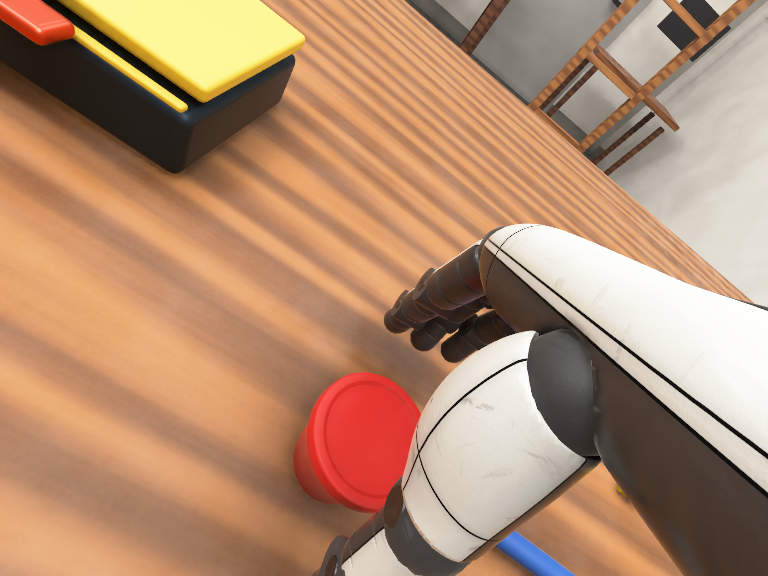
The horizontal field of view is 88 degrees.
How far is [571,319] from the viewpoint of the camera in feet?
0.330

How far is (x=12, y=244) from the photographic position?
0.694ft

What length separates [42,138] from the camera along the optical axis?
9.92 inches

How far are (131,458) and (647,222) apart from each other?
1.089m

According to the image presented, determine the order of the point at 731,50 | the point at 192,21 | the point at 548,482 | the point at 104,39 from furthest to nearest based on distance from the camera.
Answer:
the point at 731,50
the point at 192,21
the point at 104,39
the point at 548,482

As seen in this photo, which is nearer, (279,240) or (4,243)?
(4,243)

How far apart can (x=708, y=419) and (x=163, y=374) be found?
232 millimetres

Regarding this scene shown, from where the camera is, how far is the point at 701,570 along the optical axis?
0.067 metres

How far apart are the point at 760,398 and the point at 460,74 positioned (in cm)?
85.0

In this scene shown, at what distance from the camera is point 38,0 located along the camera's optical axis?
0.715 ft

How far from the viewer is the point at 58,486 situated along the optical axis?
172 mm

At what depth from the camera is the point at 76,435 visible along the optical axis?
0.184m

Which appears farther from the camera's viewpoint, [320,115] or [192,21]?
[320,115]

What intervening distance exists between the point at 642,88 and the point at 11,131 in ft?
9.836

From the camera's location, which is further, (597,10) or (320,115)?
(597,10)

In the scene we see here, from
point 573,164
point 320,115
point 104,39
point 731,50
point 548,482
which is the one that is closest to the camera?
point 548,482

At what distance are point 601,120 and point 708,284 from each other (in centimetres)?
385.5

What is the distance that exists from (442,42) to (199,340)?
2.777 ft

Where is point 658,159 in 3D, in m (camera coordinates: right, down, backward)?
(2.351, -1.100, -3.403)

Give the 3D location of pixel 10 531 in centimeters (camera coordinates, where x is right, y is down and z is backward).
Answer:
(-14.8, 9.7, -15.7)

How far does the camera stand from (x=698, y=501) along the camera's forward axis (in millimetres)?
65

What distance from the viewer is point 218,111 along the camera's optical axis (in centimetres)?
28.1

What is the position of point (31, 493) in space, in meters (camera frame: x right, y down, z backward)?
(-0.147, 0.086, -0.166)
